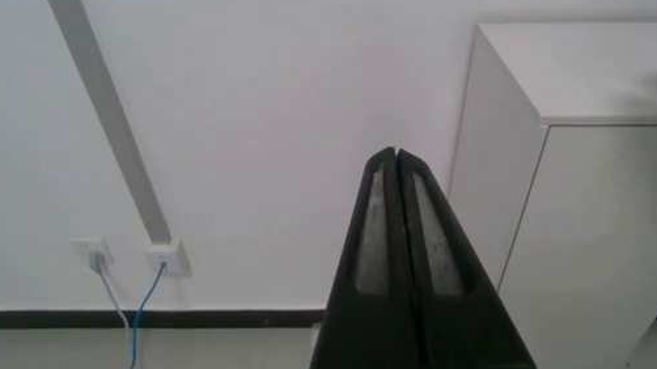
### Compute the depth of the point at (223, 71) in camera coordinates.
Estimated at 74.7 centimetres.

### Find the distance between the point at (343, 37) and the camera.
About 69.9 centimetres.

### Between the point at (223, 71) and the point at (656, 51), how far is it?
Around 65.6 centimetres.

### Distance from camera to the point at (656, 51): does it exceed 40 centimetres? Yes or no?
Yes

